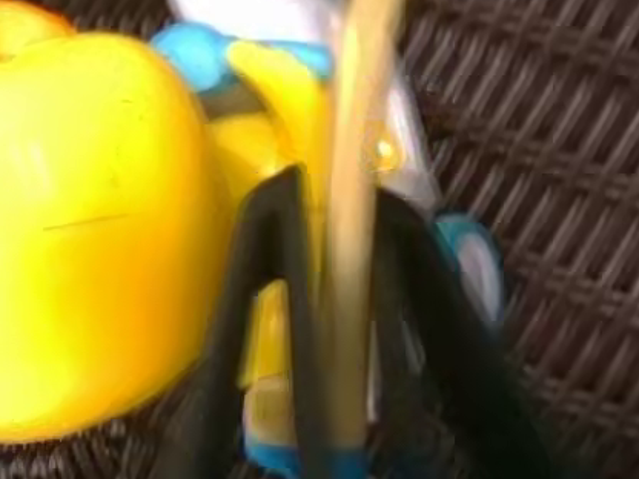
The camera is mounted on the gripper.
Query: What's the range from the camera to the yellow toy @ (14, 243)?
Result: 10.9 cm.
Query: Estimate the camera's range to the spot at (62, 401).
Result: 11.9 cm.
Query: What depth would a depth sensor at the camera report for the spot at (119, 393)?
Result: 12.3 cm.
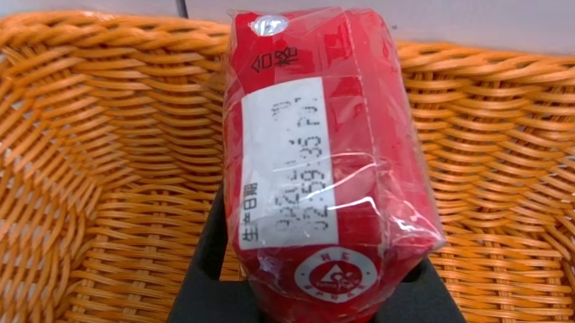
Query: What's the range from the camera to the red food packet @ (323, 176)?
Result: 5.8 cm.
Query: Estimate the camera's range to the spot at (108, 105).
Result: 17.4 cm.
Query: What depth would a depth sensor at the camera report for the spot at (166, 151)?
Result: 19.4 cm.
